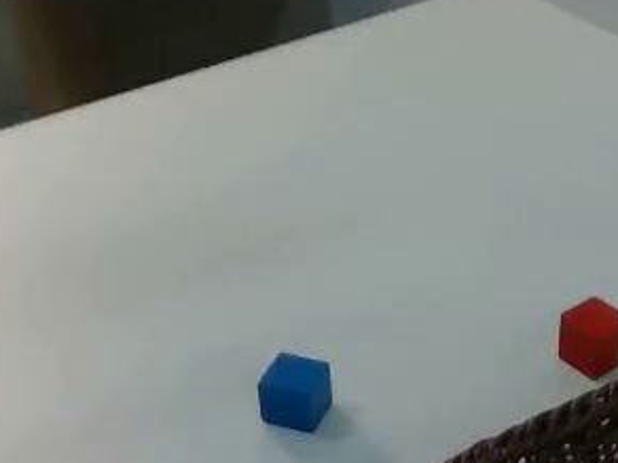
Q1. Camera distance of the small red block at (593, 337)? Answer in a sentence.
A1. The distance from the camera to the small red block at (593, 337) is 69.3 cm.

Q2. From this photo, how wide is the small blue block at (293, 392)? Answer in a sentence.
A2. A gripper closing on the small blue block at (293, 392) needs an opening of about 4.1 cm.

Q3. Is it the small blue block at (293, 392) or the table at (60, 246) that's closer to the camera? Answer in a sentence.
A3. Weighing the small blue block at (293, 392) against the table at (60, 246) for camera distance, the nearer is the small blue block.

